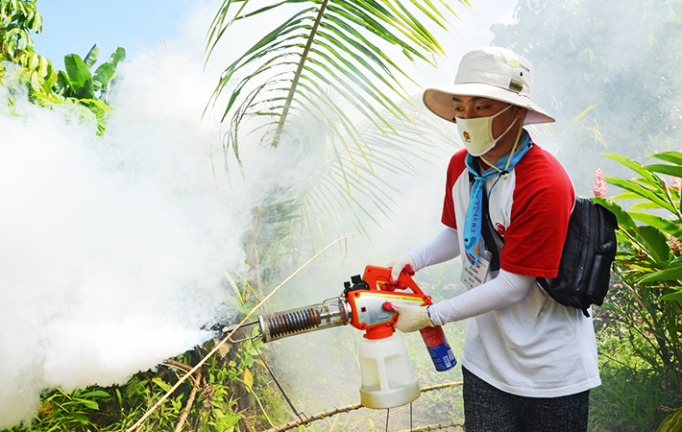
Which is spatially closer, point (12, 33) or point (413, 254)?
point (413, 254)

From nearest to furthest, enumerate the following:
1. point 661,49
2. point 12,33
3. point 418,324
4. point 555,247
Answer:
point 555,247 → point 418,324 → point 12,33 → point 661,49

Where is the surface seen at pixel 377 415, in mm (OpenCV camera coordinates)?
(235, 1302, 2580)

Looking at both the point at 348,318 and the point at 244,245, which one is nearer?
the point at 348,318

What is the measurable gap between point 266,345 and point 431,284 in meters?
2.28

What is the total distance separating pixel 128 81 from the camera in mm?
1826

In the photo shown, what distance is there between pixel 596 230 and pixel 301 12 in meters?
1.22

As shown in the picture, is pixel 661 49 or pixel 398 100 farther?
pixel 661 49

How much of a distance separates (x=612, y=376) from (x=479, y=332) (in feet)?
6.24

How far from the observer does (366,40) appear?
1483mm

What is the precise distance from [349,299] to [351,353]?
1791 mm

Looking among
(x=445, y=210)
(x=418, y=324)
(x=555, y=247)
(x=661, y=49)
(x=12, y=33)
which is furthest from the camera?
(x=661, y=49)

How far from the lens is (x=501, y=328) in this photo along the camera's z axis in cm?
116

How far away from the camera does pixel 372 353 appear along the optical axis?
1.21m

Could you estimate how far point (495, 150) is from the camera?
3.75ft

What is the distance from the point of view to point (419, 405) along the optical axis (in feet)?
9.41

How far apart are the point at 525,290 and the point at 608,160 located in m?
4.48

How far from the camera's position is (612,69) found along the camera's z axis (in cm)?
480

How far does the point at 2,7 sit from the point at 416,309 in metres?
2.10

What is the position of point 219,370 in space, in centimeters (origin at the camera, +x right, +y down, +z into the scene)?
(-54, 68, 175)

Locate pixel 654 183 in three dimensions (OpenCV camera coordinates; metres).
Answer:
(1.37, -0.14, 1.72)

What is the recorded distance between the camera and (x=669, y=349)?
7.07 feet

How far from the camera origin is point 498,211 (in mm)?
1104
